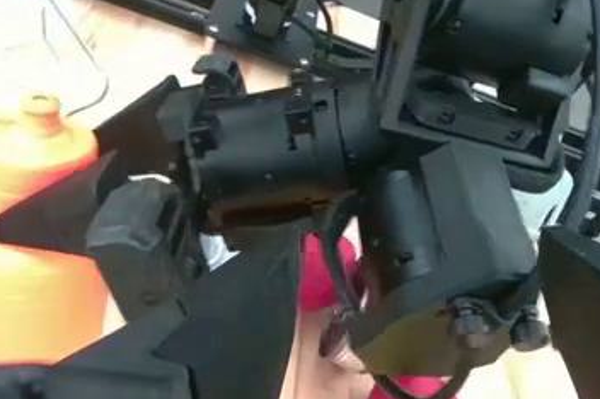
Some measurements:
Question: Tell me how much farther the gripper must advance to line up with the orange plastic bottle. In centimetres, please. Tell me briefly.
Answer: 9.5 centimetres forward.

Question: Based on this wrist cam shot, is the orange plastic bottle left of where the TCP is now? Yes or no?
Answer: yes

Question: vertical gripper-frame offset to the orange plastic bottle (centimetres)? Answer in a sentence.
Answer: Moving 7.5 centimetres down aligns it.

